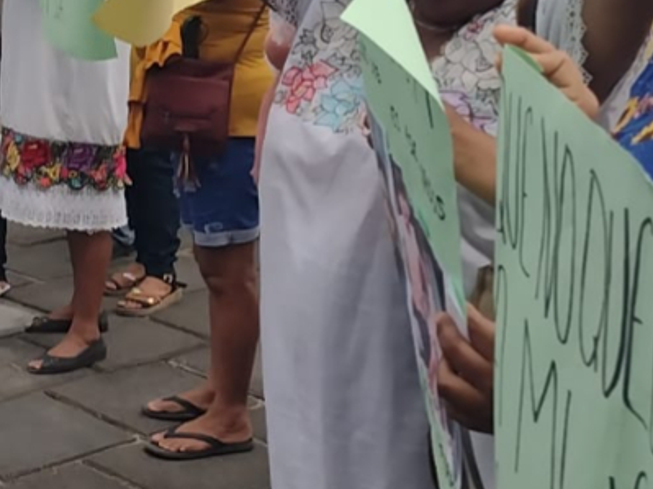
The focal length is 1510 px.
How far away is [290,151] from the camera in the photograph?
2358 millimetres

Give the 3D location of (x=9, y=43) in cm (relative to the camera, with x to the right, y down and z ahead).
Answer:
(-95, -61, 447)

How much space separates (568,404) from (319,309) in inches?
41.8

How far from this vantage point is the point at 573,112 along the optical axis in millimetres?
1264

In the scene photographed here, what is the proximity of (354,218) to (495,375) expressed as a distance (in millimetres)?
773

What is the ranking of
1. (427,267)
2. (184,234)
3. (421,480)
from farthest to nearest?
(184,234) → (421,480) → (427,267)

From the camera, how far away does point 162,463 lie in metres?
3.80

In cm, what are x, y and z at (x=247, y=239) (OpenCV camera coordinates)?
(-20, -1, 380)

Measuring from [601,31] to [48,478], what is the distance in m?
2.05

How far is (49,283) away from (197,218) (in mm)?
1652

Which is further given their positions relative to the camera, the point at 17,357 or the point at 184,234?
the point at 184,234

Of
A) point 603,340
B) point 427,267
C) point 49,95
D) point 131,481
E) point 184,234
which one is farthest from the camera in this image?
point 184,234

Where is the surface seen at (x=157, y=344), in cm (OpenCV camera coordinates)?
(-52, 31, 472)

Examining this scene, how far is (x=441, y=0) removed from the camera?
227cm

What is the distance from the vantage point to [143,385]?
14.3ft

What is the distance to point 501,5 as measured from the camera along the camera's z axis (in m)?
2.29

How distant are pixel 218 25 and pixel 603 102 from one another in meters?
1.92

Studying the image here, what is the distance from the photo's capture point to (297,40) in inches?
96.8

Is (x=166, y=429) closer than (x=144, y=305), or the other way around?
(x=166, y=429)

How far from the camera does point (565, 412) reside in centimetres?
129

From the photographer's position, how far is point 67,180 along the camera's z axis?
14.6 feet

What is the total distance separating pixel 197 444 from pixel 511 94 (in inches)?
100

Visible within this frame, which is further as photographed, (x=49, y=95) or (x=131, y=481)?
(x=49, y=95)
